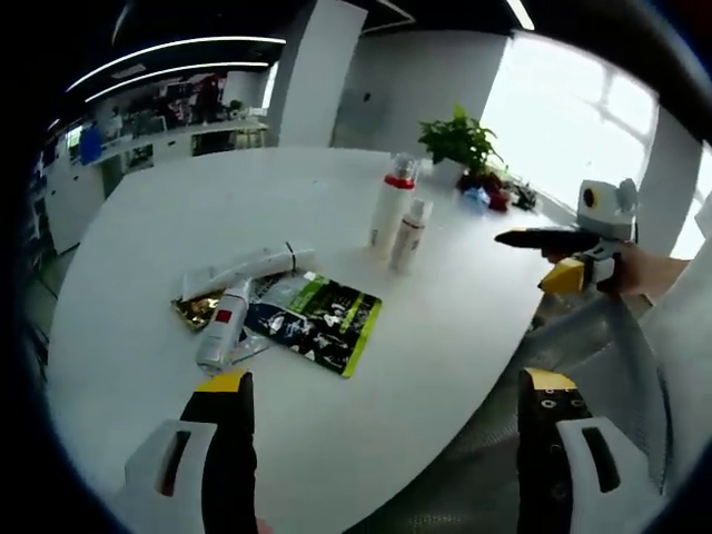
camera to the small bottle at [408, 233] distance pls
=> The estimated depth of the small bottle at [408, 233] from the camera is 31.7 centimeters.
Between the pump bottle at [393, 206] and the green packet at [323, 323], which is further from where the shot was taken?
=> Of the green packet at [323, 323] and the pump bottle at [393, 206], the camera is farther from the pump bottle.
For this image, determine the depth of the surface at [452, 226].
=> Along the camera's viewing axis, the surface at [452, 226] is 58.1 centimeters out.
